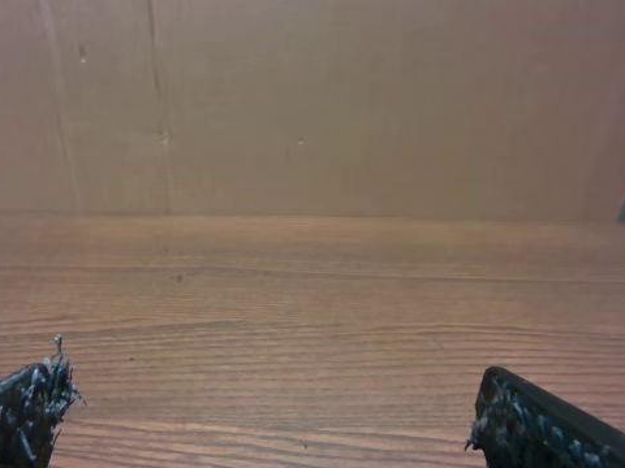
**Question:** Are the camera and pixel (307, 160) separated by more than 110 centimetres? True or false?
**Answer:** false

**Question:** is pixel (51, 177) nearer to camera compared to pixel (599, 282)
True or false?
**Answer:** false

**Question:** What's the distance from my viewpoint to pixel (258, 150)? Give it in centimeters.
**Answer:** The depth of pixel (258, 150) is 59.8 centimetres.

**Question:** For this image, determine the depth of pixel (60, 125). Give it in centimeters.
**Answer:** From the lens, pixel (60, 125) is about 56.8 centimetres away.

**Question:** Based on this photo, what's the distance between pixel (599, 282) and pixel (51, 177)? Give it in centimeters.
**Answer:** Straight-line distance, pixel (599, 282) to pixel (51, 177): 73.2 centimetres.

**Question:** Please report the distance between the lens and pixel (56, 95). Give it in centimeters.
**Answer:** The distance between the lens and pixel (56, 95) is 55.1 centimetres.

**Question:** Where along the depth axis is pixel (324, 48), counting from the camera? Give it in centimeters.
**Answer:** Pixel (324, 48) is at a depth of 54.6 centimetres.

